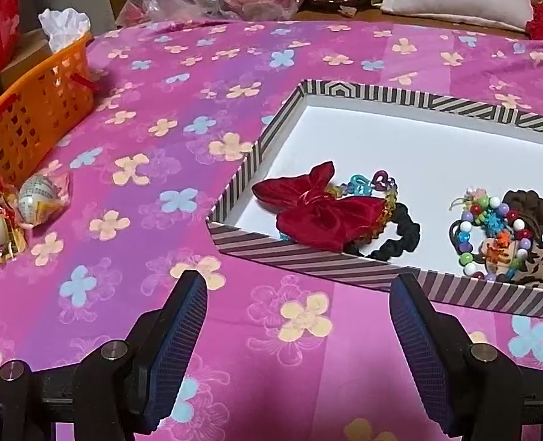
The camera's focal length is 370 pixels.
Depth order question: does the bedspread at 313,399 come after the point at 122,364 going away from the camera? (Y/N) Answer: Y
what's the real distance the point at 122,364 to the bedspread at 313,399
Tell me briefly. Answer: Estimated: 0.161 m.
How far back from the lens is the point at 20,323? Answer in a sentence. Answer: The point at 20,323 sits about 0.261 m away.
Along the viewing direction, how far away is the point at 516,232? Answer in a sentence. Answer: That's 0.237 m.
How far would I have to move to get from the point at 374,389 to the point at 516,232 in a straight line? Answer in a sentence. Answer: The distance is about 0.159 m.
What distance separates the point at 361,190 from the camera? Tell me briefly. Answer: About 0.304 m.
Estimate depth: the point at 374,389. Answer in a sentence. Answer: The depth is 0.202 m.
What's the distance to the point at 289,192 from the camera position? Answer in a sentence. Answer: It's roughly 0.295 m from the lens.
